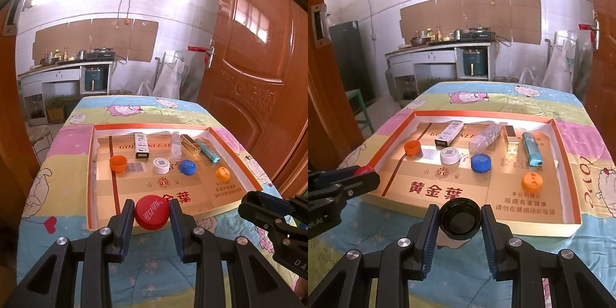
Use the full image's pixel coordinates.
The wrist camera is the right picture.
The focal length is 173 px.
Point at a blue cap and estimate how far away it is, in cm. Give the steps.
Location: (481, 162)
Opposite edges: (470, 163), (491, 163)
Apparent size = 491 - 470 = 21 px
True size ≈ 2.9 cm
Distance from the camera = focal length · true size / apparent size = 173 · 2.9 / 21 = 23.9 cm
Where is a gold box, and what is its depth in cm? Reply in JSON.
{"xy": [511, 140], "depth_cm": 27.4}
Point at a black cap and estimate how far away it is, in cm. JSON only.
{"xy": [459, 219], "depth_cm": 11.5}
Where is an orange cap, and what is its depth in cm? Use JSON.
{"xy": [412, 148], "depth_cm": 28.5}
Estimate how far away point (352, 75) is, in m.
1.95
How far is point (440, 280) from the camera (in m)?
0.15
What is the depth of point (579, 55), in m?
1.01
